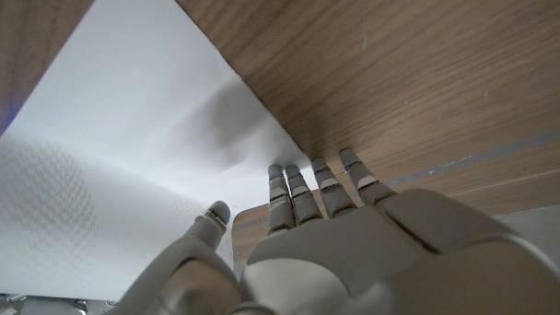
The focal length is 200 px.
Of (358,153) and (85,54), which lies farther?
(358,153)

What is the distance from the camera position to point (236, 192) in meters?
0.170

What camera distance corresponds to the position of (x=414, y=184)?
169mm

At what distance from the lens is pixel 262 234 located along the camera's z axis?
248 mm

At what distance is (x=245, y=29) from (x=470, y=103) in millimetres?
118

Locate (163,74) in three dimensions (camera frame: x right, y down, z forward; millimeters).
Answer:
(-52, -34, 92)

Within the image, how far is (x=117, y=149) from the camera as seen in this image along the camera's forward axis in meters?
0.128

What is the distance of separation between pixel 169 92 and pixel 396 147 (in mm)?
136

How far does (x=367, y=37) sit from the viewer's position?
85 millimetres

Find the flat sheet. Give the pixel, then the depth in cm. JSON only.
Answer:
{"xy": [123, 133], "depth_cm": 11.7}

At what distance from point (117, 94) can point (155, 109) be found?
0.016 m

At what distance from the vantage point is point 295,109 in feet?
0.360

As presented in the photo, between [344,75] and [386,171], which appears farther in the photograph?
[386,171]

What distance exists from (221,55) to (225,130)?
0.131 feet

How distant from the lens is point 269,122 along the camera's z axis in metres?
0.115

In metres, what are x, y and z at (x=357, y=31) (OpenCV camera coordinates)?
(0.030, -0.045, 0.083)

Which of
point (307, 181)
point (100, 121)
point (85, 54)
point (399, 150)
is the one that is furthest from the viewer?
point (307, 181)

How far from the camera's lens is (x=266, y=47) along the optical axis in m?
0.086
